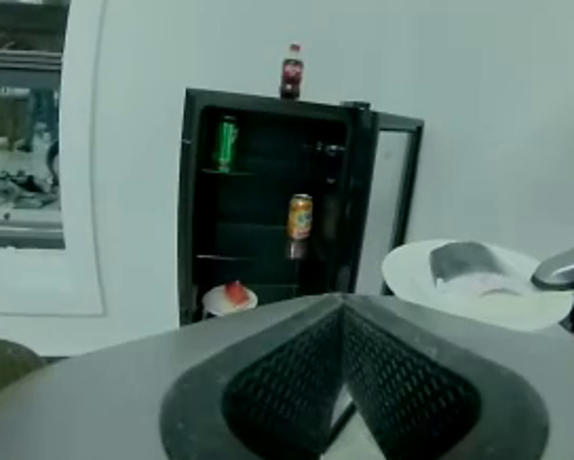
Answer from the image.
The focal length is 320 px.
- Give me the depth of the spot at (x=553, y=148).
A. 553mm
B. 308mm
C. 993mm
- A
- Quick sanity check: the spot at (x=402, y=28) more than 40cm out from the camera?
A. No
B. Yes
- B
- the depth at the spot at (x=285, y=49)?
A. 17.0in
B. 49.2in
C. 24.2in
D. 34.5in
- D
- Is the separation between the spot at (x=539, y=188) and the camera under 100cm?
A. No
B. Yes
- B
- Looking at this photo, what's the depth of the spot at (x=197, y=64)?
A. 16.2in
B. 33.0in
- B
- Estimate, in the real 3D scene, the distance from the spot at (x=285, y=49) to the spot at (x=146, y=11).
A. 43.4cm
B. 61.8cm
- A
